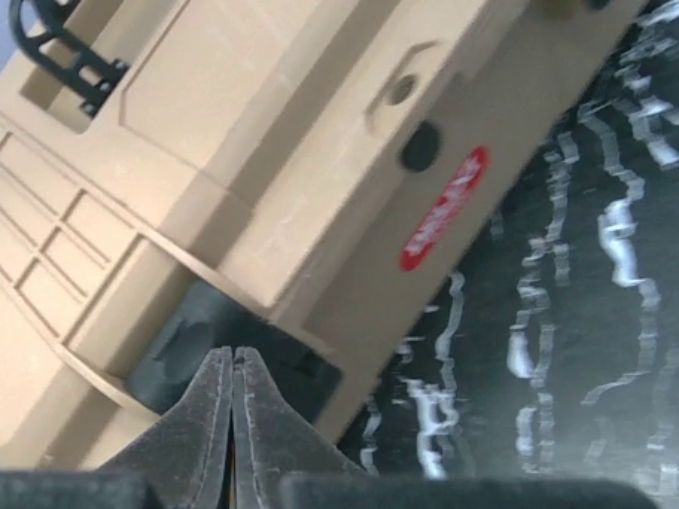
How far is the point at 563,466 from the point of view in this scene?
0.347 meters

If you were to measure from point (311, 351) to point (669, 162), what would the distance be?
9.51 inches

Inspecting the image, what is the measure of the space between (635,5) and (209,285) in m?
0.328

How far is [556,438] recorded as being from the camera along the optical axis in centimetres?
35.4

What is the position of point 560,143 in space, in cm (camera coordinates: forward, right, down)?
(42.4, 13.3, -6.8)

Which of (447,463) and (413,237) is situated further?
(447,463)

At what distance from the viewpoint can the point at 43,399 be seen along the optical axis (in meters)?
0.225

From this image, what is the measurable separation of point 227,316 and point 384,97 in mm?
105

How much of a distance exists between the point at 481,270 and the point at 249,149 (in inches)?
8.37

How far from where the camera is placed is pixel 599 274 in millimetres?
381

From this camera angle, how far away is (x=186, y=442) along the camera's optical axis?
8.7cm

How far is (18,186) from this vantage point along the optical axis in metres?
0.284

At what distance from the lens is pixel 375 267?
13.00 inches

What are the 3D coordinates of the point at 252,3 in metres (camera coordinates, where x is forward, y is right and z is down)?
(0.262, -0.036, -0.101)

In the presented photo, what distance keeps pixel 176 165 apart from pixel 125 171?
2.7 cm

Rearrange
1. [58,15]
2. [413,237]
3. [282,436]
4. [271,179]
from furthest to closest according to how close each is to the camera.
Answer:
1. [413,237]
2. [58,15]
3. [271,179]
4. [282,436]

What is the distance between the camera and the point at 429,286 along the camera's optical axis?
0.393 meters

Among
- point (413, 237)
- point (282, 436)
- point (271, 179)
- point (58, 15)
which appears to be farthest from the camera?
point (413, 237)

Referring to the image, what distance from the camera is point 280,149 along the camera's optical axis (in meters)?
0.251

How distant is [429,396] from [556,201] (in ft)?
0.456

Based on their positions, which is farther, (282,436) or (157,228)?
(157,228)

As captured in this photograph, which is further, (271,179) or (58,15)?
(58,15)

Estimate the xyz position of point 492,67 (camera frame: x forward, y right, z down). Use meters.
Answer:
(0.316, 0.069, -0.086)
